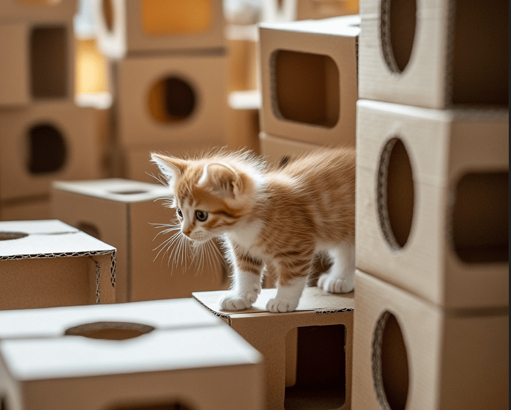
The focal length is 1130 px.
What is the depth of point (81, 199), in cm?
154.7
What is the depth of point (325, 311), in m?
1.187
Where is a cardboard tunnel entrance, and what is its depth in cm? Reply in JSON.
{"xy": [305, 88], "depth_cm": 145.8}
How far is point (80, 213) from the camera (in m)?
1.554
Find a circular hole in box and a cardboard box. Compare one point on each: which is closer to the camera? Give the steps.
Circular hole in box: at (396, 193), depth ≈ 106.2 cm
Cardboard box: at (136, 238), depth ≈ 145.2 cm
Compare the depths: 106.2 < 145.2
Closer: circular hole in box
